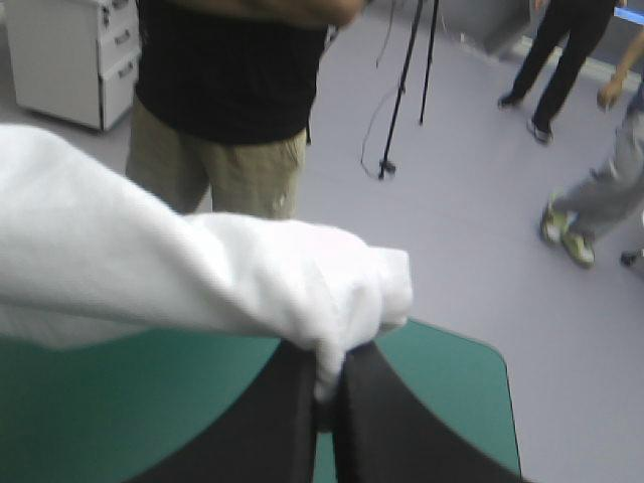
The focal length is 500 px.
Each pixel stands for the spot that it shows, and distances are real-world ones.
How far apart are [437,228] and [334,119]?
1.009m

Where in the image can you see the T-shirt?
[152, 262]

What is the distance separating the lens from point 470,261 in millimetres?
2213

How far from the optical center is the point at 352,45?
402.7 cm

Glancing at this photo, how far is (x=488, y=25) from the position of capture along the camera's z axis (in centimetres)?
466.6

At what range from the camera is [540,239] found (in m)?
2.493

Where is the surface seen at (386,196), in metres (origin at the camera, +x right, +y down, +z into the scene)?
(0.325, -0.105, 2.446)

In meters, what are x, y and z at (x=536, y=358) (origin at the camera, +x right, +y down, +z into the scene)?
(0.802, 0.524, 1.863)

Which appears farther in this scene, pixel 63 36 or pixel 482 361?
pixel 63 36

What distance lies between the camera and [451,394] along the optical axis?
68.3 centimetres

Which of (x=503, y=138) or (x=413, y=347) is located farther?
(x=503, y=138)

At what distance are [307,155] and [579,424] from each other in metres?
1.646

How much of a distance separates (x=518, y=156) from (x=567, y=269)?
3.395 feet

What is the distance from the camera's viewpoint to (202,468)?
0.200ft

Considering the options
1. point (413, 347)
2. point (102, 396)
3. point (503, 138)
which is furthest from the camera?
point (503, 138)

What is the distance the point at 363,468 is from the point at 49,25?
2.426 metres

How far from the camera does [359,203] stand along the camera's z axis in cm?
234.7

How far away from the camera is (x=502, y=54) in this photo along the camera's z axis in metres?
4.726
